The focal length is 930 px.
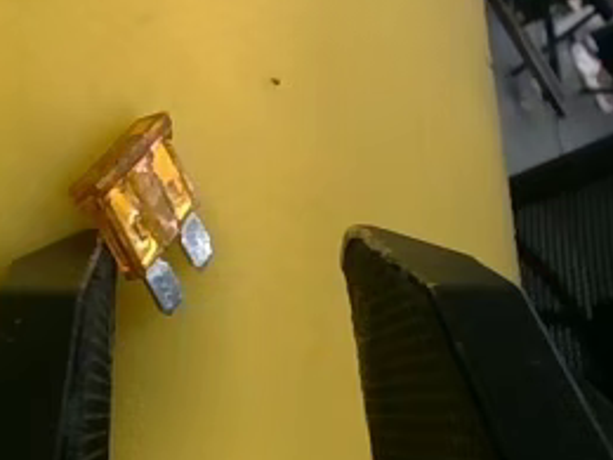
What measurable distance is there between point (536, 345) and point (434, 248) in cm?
2.4

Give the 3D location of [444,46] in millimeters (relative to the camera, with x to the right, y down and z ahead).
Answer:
(29, -40, 209)

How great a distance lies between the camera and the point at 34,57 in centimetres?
9.7

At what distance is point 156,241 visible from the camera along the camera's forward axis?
98mm

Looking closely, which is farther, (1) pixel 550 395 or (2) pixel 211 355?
(2) pixel 211 355

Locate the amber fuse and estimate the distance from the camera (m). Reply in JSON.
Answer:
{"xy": [144, 208], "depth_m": 0.098}

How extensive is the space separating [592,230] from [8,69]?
0.473 meters

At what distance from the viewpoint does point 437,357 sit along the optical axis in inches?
2.92

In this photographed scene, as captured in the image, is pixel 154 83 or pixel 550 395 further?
pixel 154 83

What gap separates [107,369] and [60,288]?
0.011 m

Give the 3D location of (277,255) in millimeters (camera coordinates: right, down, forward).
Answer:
(-4, 3, 124)

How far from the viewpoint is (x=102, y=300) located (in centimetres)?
8.6

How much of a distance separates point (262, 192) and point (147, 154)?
0.092 feet

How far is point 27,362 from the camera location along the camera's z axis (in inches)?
2.57

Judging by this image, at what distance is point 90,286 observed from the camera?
0.080 meters

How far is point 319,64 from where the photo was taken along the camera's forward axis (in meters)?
0.151

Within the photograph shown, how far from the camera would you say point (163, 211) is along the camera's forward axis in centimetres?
10.0

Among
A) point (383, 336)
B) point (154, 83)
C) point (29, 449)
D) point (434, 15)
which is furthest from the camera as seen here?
point (434, 15)
